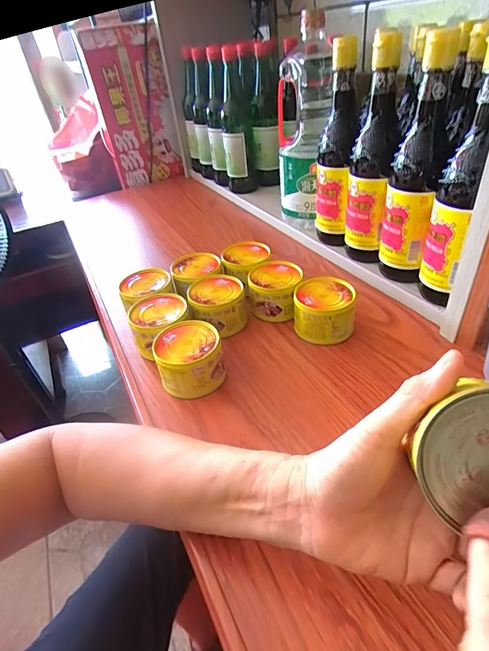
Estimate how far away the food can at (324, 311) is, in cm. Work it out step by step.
Edge pixels: (324, 276), (324, 345)
Physical size ≈ 8.3 cm
Size in the image = 345 - 276 = 69 px
Focal length ≈ 370 px
Depth = focal length × physical size / size in the image = 370 × 8.3 / 69 = 44.5 cm
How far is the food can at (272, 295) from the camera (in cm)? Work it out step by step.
Edge pixels: (275, 260), (275, 322)
Physical size ≈ 8.4 cm
Size in the image = 322 - 260 = 62 px
Depth = focal length × physical size / size in the image = 370 × 8.4 / 62 = 50.1 cm
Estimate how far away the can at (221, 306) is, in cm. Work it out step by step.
Edge pixels: (222, 273), (222, 338)
Physical size ≈ 8.3 cm
Size in the image = 338 - 273 = 65 px
Depth = focal length × physical size / size in the image = 370 × 8.3 / 65 = 47.2 cm
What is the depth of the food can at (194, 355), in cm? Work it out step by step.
Edge pixels: (189, 320), (189, 399)
Physical size ≈ 8.5 cm
Size in the image = 399 - 320 = 79 px
Depth = focal length × physical size / size in the image = 370 × 8.5 / 79 = 39.8 cm
